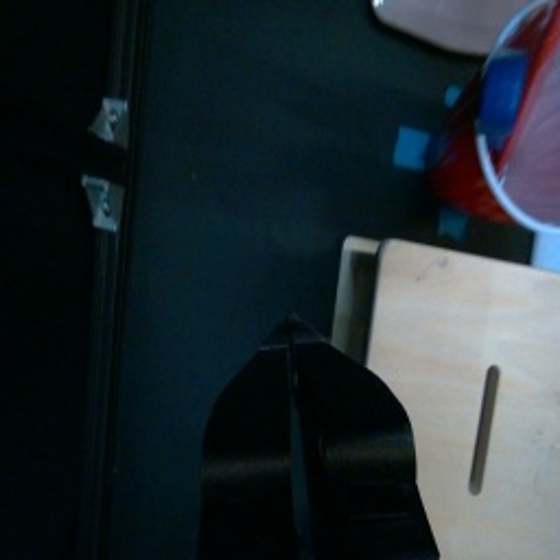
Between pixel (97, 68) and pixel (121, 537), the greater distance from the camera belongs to pixel (121, 537).
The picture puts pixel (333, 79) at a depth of 30 centimetres.
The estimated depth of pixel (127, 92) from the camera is 29 centimetres.
